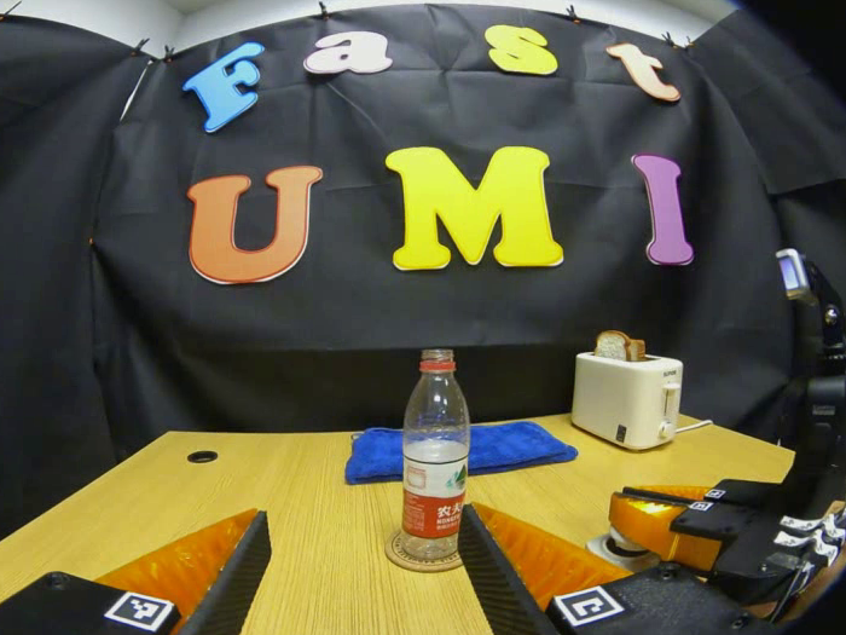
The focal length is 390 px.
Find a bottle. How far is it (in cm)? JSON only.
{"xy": [438, 407], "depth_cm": 29.5}
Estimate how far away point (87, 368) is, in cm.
62.4
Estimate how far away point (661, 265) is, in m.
0.634
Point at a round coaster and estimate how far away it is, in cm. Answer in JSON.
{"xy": [400, 558], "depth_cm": 30.3}
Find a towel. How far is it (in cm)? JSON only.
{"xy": [508, 446], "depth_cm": 52.4}
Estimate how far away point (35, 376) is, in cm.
51.7
